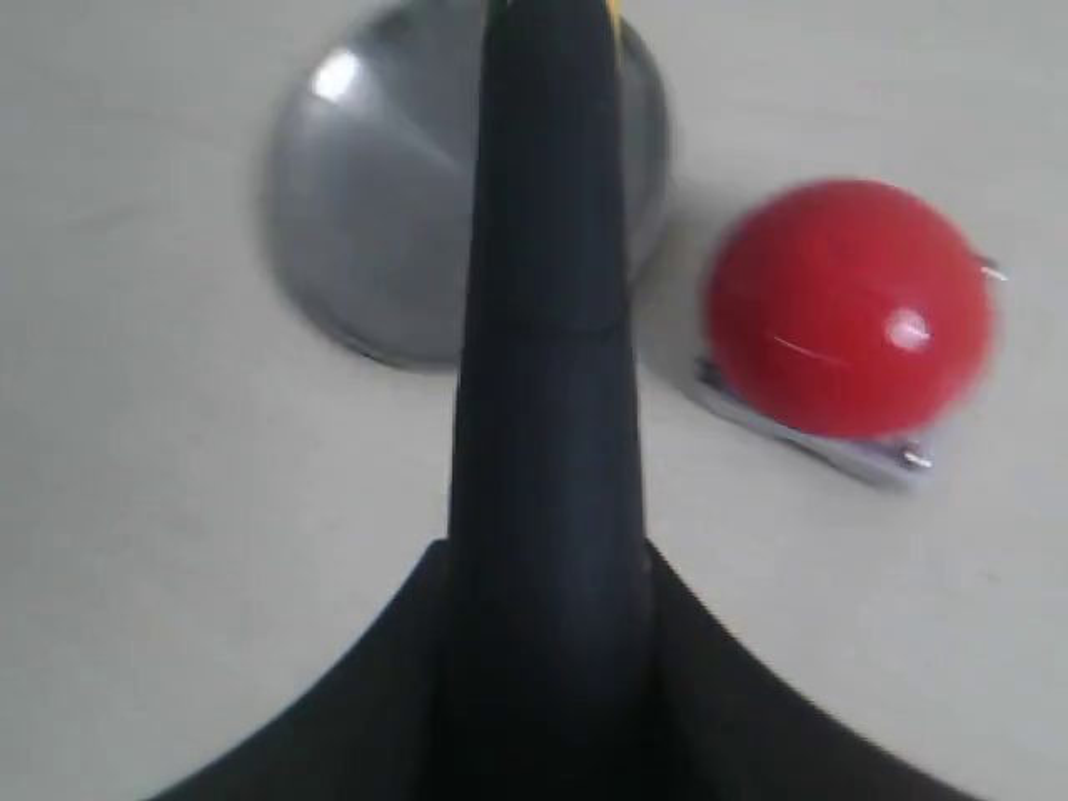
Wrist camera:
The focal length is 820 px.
In the picture, if the black handle located at (544,334) slid a little to the left, would the sideways gap between the black handle located at (544,334) and the red button located at (845,302) widen?
Answer:
yes
Which side of the red button located at (845,302) is the inner side, facing the black handle located at (544,334), in the image, right or left?
Answer:
left
Would the camera flash's light be stronger by the time it reached the red button located at (845,302) than at the black handle located at (544,334)?
Answer:
no
